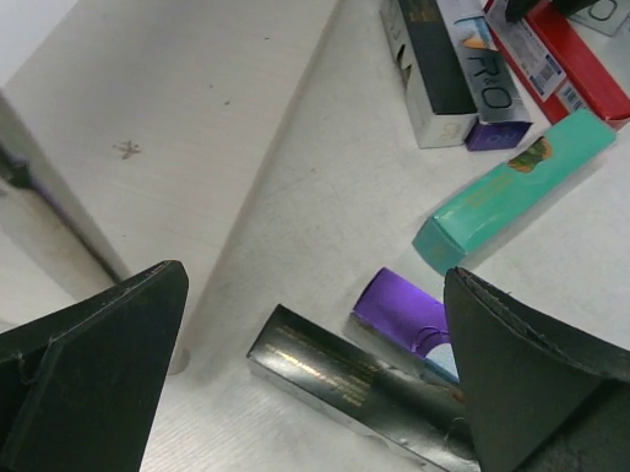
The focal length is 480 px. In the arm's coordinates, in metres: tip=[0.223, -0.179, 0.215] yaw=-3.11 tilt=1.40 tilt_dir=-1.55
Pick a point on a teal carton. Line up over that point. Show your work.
Teal carton: pixel (461, 227)
Going straight down, the gripper lands at: (297, 379)
Gap right in the picture: about 0.111 m
Gap up in the picture: about 0.109 m
Picture right, in the arm's axes = (cos(yaw), sin(yaw)) = (cos(-3.11), sin(-3.11)) = (-1.000, -0.032)
Picture up, in the arm's axes = (-sin(yaw), cos(yaw)) = (0.032, -1.000)
Move = gap right * picture right + gap up * picture up = 0.111 * (-1.000, -0.032) + 0.109 * (0.032, -1.000) = (-0.108, -0.113) m
Target = tip + move = (0.223, -0.179) + (-0.108, -0.113) = (0.115, -0.292) m
Length of the move = sqrt((-0.108)^2 + (-0.113)^2) = 0.156 m
Lined up before the move (within 0.02 m)? 0.156 >= 0.02, so no
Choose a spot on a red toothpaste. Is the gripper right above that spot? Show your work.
Red toothpaste: pixel (550, 59)
Going straight down, the gripper lands at: (297, 379)
Gap right in the picture: about 0.219 m
Gap up in the picture: about 0.292 m
Picture right, in the arm's axes = (cos(yaw), sin(yaw)) = (cos(-3.11), sin(-3.11)) = (-1.000, -0.032)
Picture up, in the arm's axes = (-sin(yaw), cos(yaw)) = (0.032, -1.000)
Move = gap right * picture right + gap up * picture up = 0.219 * (-1.000, -0.032) + 0.292 * (0.032, -1.000) = (-0.210, -0.299) m
Target = tip + move = (0.223, -0.179) + (-0.210, -0.299) = (0.013, -0.478) m
Length of the move = sqrt((-0.210)^2 + (-0.299)^2) = 0.365 m
Lined up (within 0.02 m)? 0.365 >= 0.02, so no
